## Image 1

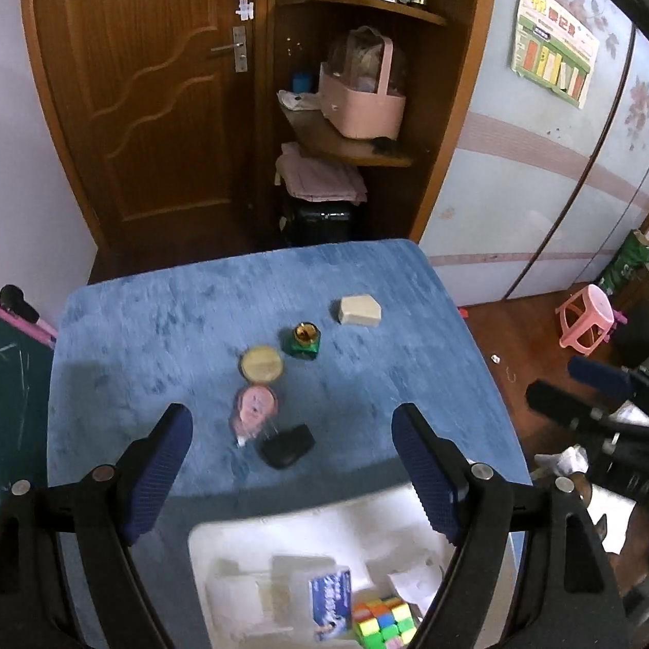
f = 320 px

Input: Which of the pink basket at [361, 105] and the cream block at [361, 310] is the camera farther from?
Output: The pink basket.
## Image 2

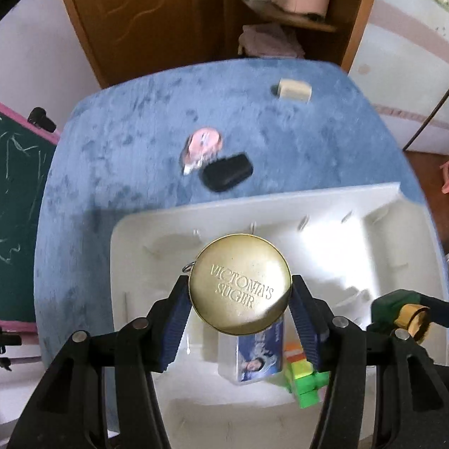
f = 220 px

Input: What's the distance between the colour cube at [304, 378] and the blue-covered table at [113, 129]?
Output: 43.8 cm.
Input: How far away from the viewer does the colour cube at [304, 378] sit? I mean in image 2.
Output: 14.8 cm.
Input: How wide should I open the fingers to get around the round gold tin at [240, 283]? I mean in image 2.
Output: 5.1 cm.
